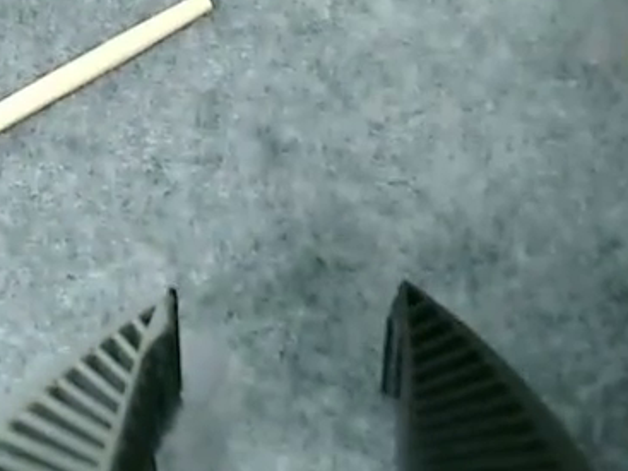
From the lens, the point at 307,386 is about 15.8 cm away.
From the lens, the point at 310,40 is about 16.0 cm away.
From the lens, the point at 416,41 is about 16.0 cm away.
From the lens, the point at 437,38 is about 16.1 cm away.
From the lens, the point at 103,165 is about 15.8 cm away.
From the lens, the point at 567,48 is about 16.0 cm away.
